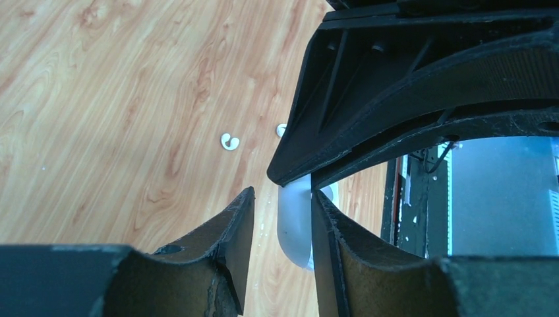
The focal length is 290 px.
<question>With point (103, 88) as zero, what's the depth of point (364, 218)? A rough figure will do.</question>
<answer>96 mm</answer>
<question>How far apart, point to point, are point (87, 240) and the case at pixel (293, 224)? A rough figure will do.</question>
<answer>322 mm</answer>
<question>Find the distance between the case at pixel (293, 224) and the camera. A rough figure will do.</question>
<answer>141 mm</answer>
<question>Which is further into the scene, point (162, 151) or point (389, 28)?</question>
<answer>point (162, 151)</answer>
